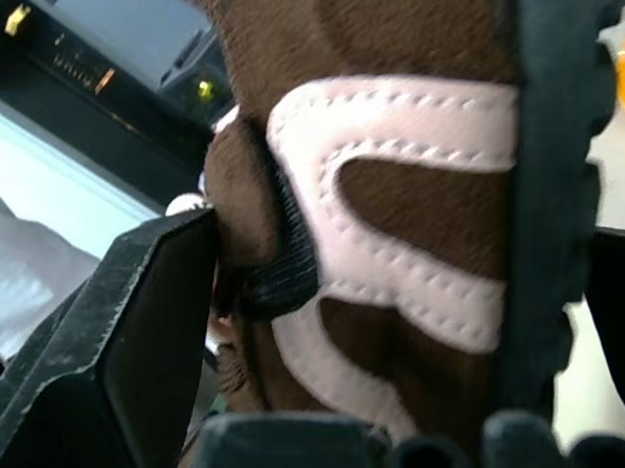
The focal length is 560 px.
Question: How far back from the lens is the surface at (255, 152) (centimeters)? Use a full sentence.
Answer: Relative to the camera, the surface at (255, 152) sits at a depth of 9.0 centimeters.

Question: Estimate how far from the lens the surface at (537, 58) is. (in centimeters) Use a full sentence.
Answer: The distance from the camera to the surface at (537, 58) is 6.5 centimeters.

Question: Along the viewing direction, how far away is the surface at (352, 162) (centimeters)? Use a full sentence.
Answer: From the look of it, the surface at (352, 162) is 8.0 centimeters from the camera.

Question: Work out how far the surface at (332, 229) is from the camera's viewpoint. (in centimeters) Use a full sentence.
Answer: The z-distance from the camera to the surface at (332, 229) is 8.5 centimeters.

